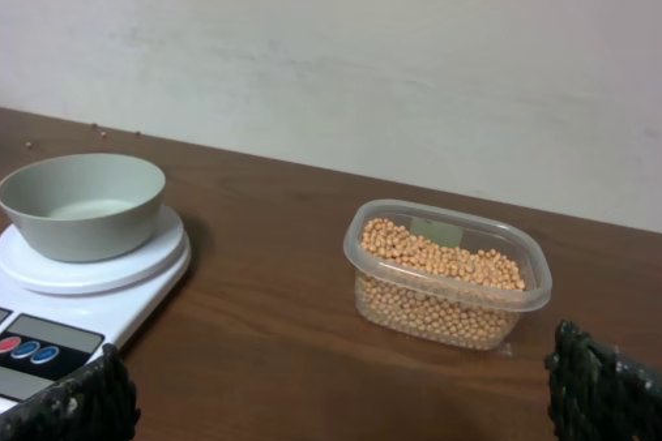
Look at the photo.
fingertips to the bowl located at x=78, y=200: 370mm
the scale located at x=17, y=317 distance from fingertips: 294mm
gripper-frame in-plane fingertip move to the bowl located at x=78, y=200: 228mm left, 63mm down
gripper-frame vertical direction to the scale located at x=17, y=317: down
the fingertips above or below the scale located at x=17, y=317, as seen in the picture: below
